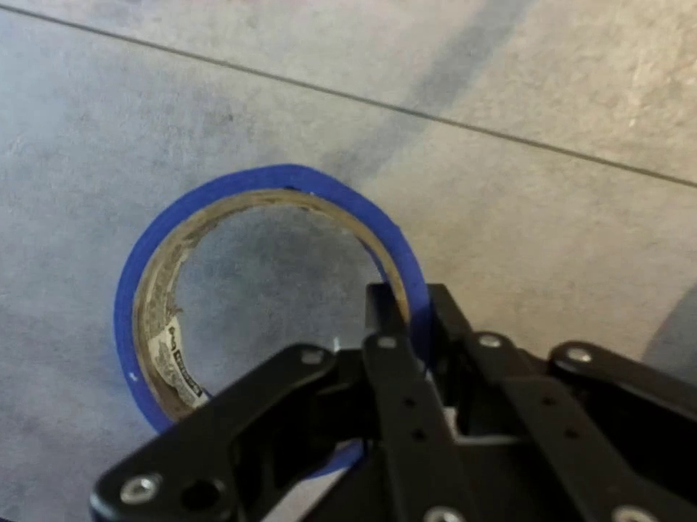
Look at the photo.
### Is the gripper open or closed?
The gripper is closed, with its fingers pinching the side of the blue ring.

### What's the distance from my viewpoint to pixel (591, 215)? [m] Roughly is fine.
0.20 m

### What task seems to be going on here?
The gripper seems to be grasping a roll of blue tape by its rim.

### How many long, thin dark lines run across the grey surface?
There is one long, thin dark line across the surface.

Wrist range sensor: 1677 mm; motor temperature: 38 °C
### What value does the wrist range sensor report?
The wrist range sensor reports 1677 mm.

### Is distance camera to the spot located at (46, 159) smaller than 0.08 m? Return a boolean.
False

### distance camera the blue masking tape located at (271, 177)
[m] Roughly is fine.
0.15 m

